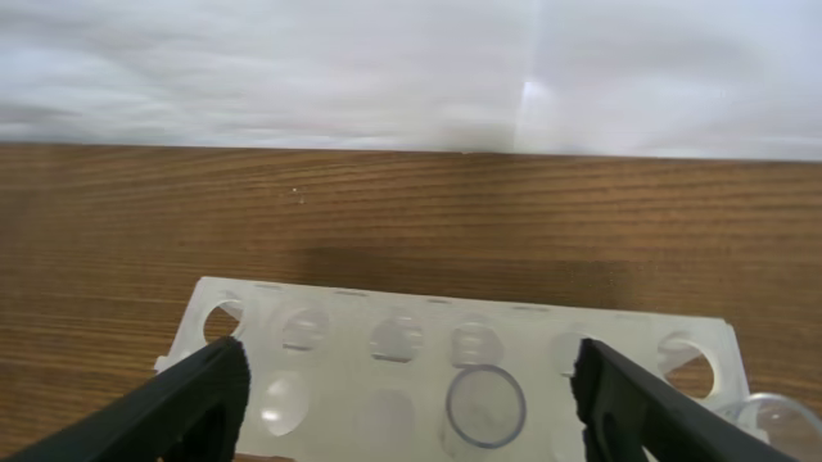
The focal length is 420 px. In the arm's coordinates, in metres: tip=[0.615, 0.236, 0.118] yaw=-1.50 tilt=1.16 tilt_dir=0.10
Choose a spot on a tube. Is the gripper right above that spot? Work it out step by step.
Tube: at (486, 406)
Spot straight below the gripper: (427, 394)
Gap right in the image ≈ 0.018 m
Gap up in the image ≈ -0.003 m
Image right, in the arm's axes = (cos(yaw), sin(yaw)) = (cos(-1.50), sin(-1.50)) = (0.071, -0.997)
Image up, in the arm's axes = (-sin(yaw), cos(yaw)) = (0.997, 0.071)
Move = gap right × image right + gap up × image up = 0.018 × (0.071, -0.997) + (-0.003) × (0.997, 0.071) = (-0.002, -0.018) m
Target = tip + move = (0.615, 0.236) + (-0.002, -0.018) = (0.613, 0.218) m
Distance to move = √((-0.002)² + (-0.018)²) = 0.018 m
Lined up (within 0.02 m)? 0.018 < 0.02, so yes
